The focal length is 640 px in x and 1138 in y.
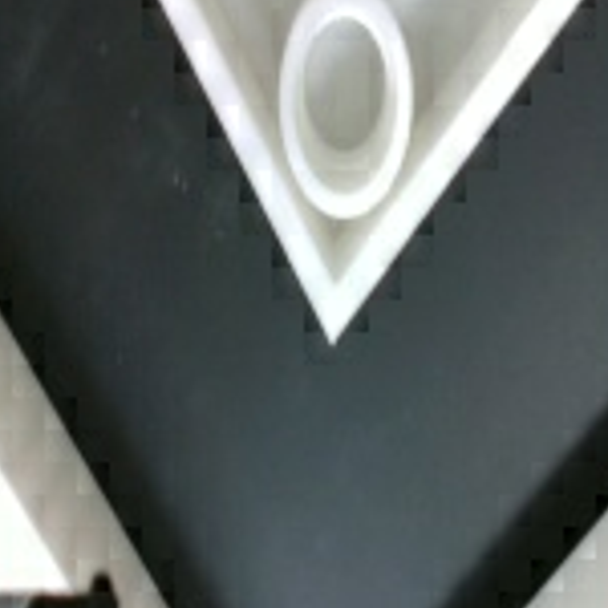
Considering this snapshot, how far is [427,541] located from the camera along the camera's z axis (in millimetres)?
207

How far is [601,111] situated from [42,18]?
0.15 m

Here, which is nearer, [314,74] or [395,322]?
[314,74]

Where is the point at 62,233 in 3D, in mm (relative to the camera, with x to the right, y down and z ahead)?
(-69, -11, 188)

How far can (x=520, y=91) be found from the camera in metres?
0.17

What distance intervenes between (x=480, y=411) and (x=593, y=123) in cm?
5.9

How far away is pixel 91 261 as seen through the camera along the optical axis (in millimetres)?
190

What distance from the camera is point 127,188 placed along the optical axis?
0.19 meters

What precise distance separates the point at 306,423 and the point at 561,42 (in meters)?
0.10

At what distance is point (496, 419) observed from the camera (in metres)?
0.20

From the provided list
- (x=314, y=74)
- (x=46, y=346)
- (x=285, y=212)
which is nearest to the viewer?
(x=285, y=212)

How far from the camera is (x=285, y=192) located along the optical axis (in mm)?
149

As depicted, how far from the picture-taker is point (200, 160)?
183mm

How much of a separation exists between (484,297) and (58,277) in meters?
0.12

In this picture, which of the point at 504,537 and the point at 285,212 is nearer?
the point at 285,212

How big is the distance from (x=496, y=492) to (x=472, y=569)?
17 millimetres

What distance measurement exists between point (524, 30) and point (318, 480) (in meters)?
0.10

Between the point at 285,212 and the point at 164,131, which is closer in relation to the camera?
the point at 285,212

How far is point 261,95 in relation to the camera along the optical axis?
0.17 metres

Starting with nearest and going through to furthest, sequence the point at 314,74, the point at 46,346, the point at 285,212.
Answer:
the point at 285,212, the point at 314,74, the point at 46,346

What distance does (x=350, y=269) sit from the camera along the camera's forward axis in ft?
0.49

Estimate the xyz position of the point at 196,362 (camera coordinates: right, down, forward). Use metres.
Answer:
(-0.033, 0.010, 0.197)

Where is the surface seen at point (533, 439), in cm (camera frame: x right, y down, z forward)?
(7.2, 2.4, 19.8)
